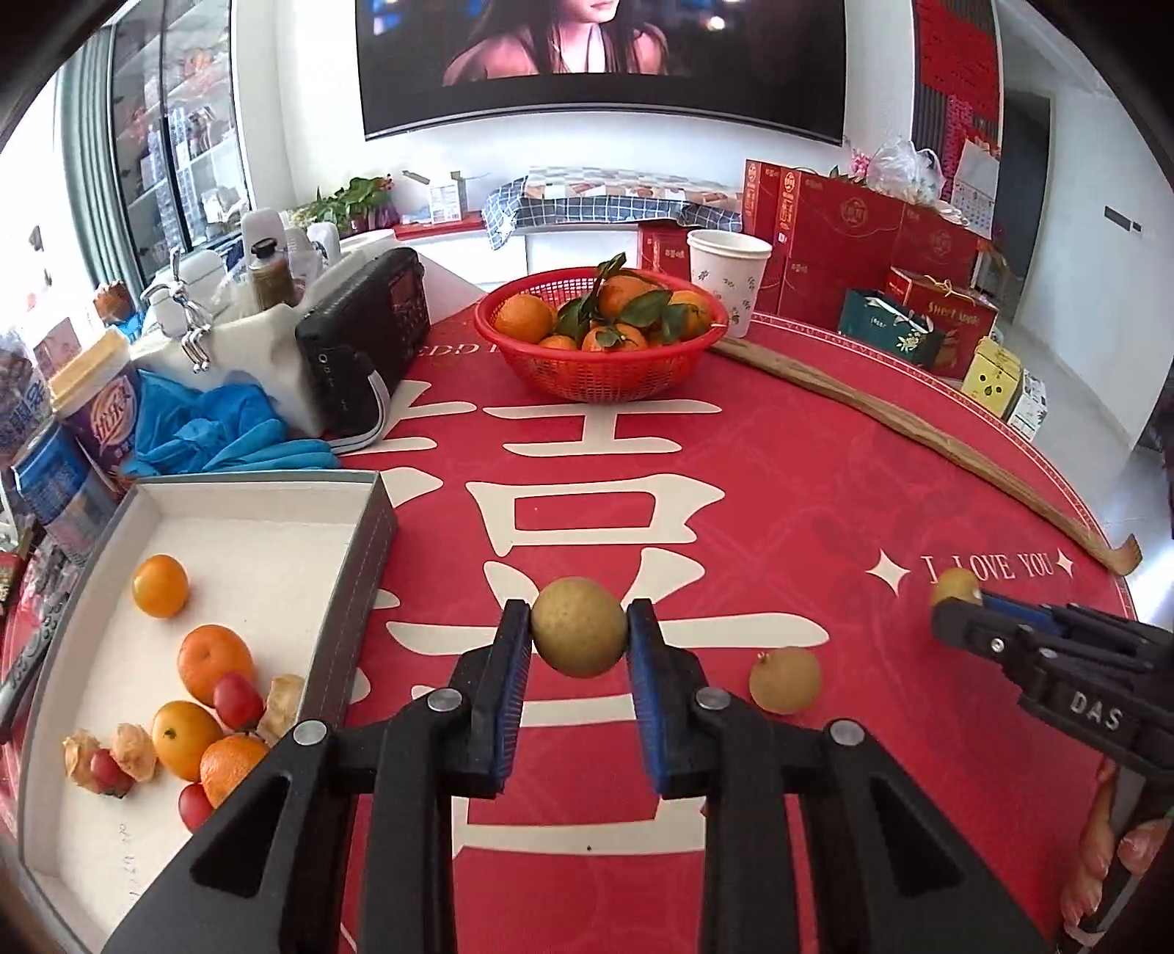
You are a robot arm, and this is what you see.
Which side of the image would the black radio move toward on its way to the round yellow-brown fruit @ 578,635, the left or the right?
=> Right
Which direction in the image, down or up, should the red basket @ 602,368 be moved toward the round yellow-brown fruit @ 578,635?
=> Down
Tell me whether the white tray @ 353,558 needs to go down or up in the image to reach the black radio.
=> Up
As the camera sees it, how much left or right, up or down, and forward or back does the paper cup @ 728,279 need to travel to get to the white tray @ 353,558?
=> Left: 20.8 cm; down: 19.7 cm; back: 14.8 cm
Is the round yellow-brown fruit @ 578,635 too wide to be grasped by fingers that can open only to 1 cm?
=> Yes
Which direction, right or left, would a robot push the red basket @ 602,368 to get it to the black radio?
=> Left
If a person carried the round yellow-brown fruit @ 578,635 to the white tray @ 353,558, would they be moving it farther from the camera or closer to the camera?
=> Farther
